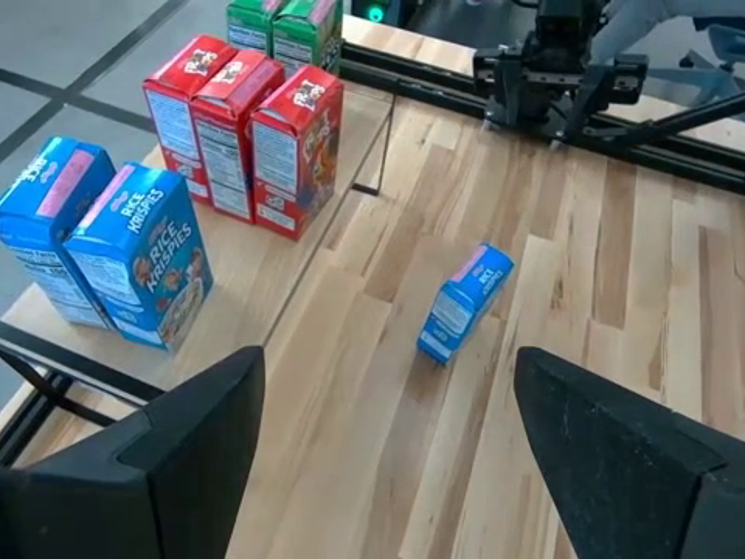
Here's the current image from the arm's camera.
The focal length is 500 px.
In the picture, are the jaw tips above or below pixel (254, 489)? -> above
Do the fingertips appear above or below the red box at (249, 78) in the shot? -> below
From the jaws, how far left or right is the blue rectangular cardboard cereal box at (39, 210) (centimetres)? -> 19.3 left
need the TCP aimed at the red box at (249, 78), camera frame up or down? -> up
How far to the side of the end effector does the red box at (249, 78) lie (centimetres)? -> 8.7 left
